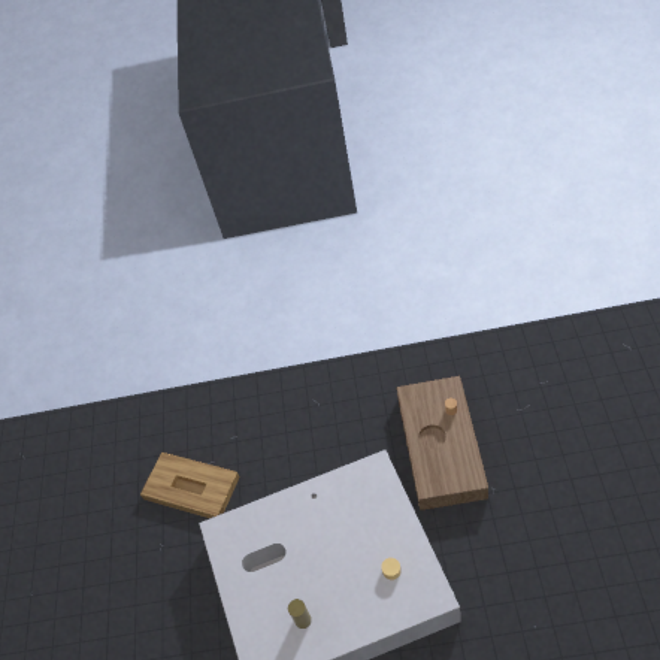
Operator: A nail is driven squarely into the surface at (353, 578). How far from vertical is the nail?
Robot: 0°
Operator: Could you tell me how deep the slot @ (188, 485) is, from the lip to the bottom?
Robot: 8 mm
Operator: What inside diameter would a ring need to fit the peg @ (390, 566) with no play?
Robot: 15 mm
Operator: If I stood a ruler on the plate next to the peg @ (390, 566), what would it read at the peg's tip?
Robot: 9 mm
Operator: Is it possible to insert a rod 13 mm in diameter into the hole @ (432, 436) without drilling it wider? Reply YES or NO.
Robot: YES
